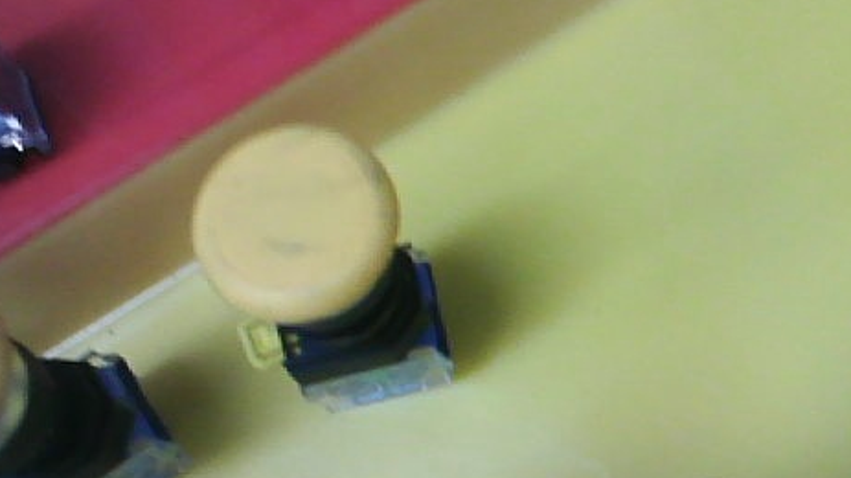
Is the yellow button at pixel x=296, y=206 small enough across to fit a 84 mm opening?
yep

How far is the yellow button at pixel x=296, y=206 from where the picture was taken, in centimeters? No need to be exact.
The yellow button at pixel x=296, y=206 sits about 17 cm away.

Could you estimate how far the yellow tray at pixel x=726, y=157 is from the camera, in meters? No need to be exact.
The yellow tray at pixel x=726, y=157 sits about 0.24 m away.

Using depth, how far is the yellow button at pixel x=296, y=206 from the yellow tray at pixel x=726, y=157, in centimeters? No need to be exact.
They're about 13 cm apart.

